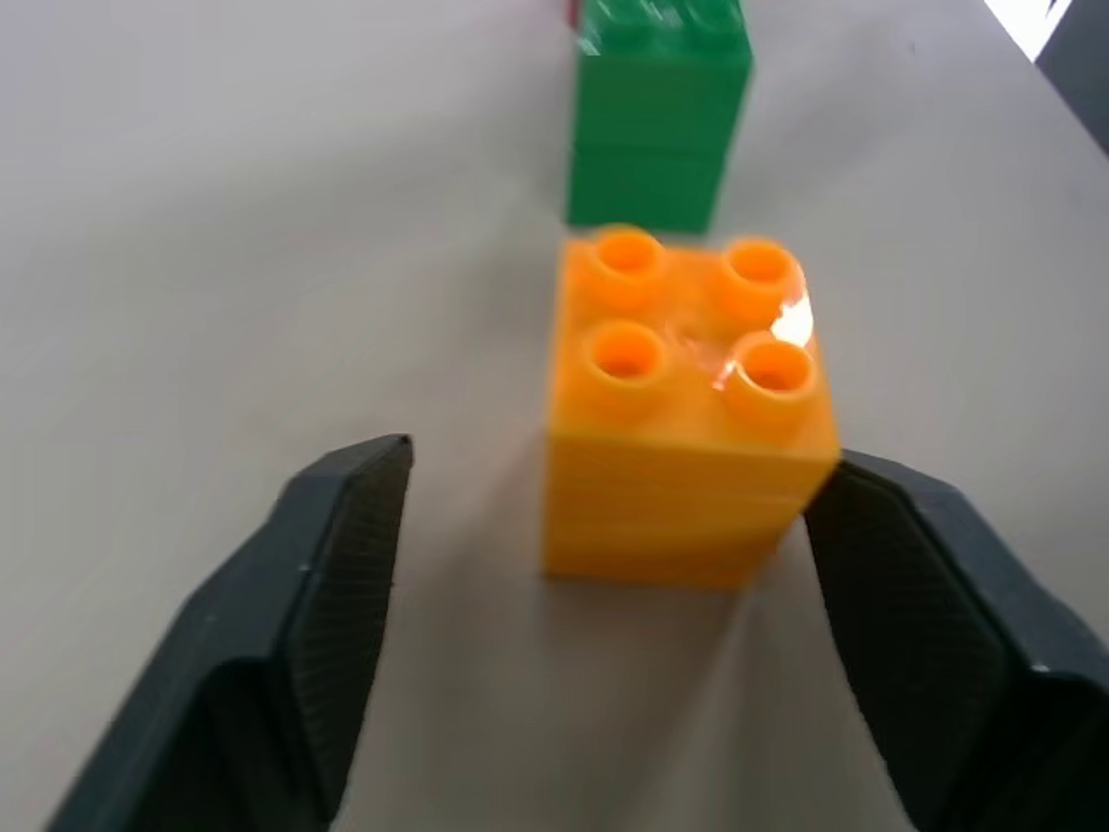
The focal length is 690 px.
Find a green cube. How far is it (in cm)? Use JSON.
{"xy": [659, 110], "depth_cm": 13.2}
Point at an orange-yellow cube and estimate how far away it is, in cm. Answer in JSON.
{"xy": [683, 418], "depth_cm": 7.8}
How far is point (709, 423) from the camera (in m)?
0.077
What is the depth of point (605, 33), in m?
0.124
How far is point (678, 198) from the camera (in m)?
0.147
